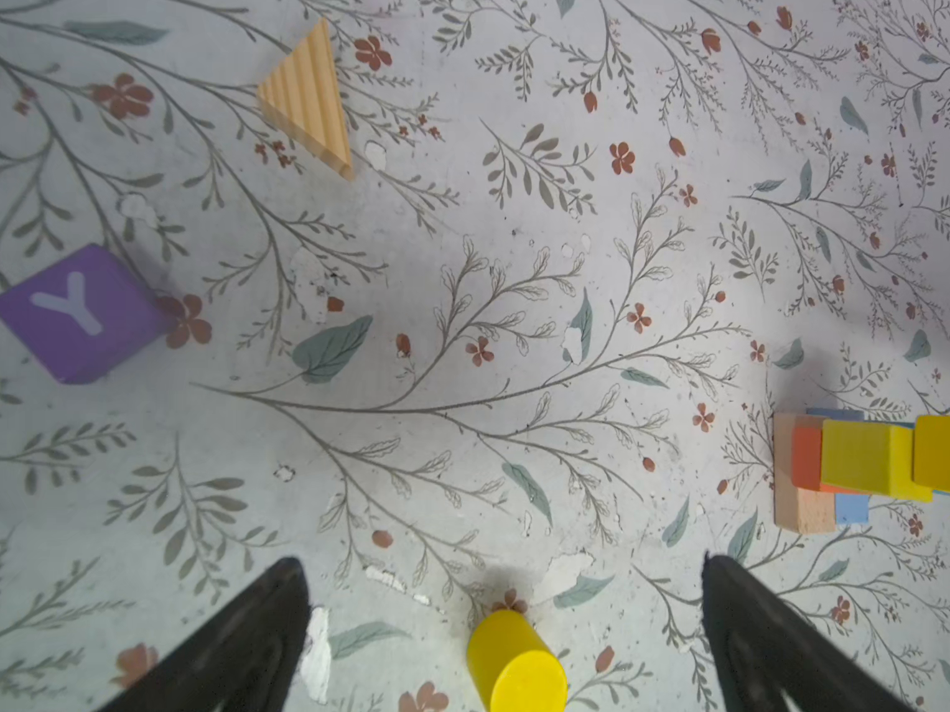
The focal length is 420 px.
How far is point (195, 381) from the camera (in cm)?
14.8
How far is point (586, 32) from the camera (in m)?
0.221
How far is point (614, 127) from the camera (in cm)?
22.2
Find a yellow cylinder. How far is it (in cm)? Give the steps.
Position in the image: (515, 663)
Edges: (476, 687), (552, 653)
Apparent span = sqrt((552 - 476)**2 + (687 - 653)**2) = 83 px
True span ~ 3.0 cm
Depth = focal length * true span / apparent span = 420 * 3.0 / 83 = 15.2 cm
